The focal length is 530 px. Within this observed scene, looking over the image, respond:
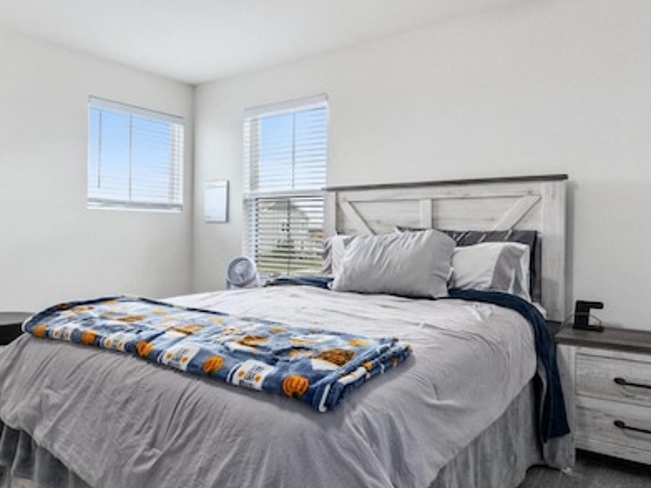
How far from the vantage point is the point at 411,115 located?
3.58 meters

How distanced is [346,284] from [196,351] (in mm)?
1547

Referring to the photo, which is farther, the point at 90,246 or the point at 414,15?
the point at 90,246

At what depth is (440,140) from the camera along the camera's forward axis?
345 cm

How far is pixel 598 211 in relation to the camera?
9.36 feet

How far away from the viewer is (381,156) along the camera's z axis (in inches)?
147

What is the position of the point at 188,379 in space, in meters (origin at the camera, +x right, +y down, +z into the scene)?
(-0.36, 0.36, 1.42)

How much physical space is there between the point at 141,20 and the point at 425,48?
1864mm

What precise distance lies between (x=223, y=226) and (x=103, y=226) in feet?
3.20

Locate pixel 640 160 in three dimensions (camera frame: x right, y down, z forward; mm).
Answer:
(1648, -440, 2726)

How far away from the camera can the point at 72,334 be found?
181cm

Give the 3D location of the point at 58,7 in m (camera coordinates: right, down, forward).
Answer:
(-1.62, -1.44, 3.23)

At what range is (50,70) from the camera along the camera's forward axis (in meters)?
3.83

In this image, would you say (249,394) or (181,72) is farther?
(181,72)

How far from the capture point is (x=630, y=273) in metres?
2.76

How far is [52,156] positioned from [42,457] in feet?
8.89

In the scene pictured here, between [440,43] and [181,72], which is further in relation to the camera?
[181,72]

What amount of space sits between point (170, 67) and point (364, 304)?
293cm

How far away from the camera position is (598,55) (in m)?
2.85

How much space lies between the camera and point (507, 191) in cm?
307

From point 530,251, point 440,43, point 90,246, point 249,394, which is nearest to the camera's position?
point 249,394

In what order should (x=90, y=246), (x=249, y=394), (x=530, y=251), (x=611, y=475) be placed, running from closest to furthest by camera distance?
1. (x=249, y=394)
2. (x=611, y=475)
3. (x=530, y=251)
4. (x=90, y=246)

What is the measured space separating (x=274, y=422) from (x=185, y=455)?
0.28 metres
